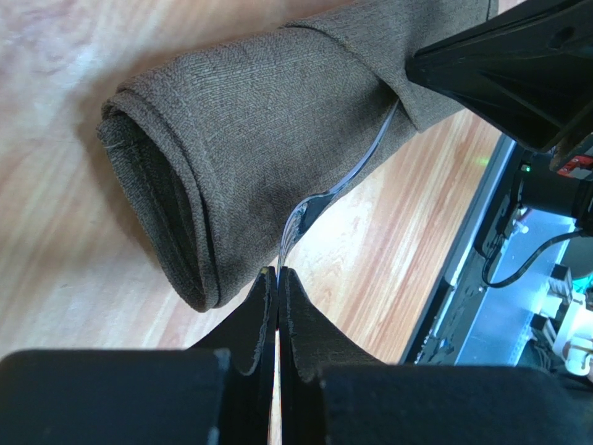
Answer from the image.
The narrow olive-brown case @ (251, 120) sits 151 millimeters from the camera.
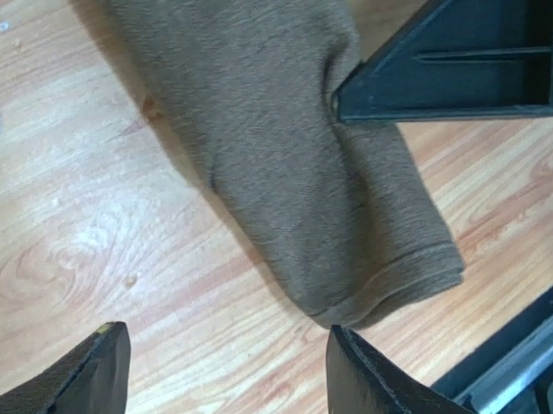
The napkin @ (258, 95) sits 264 millimeters from the camera.
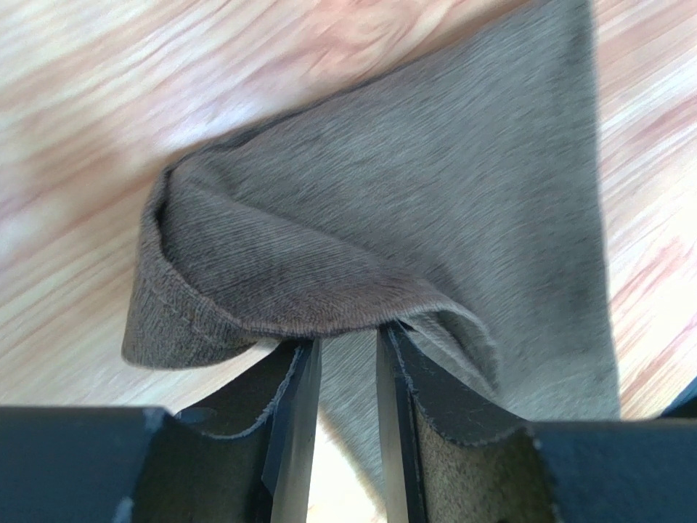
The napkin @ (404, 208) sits 178 millimeters from the camera.
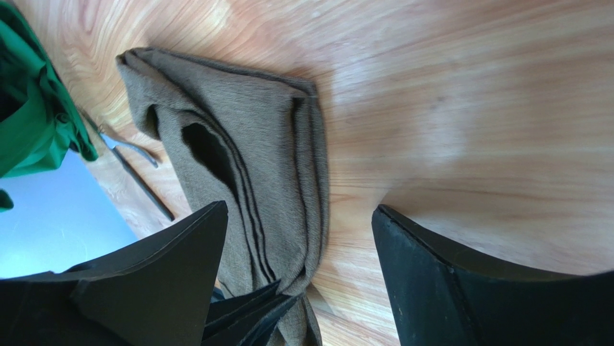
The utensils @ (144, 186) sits 428 millimeters from the camera.
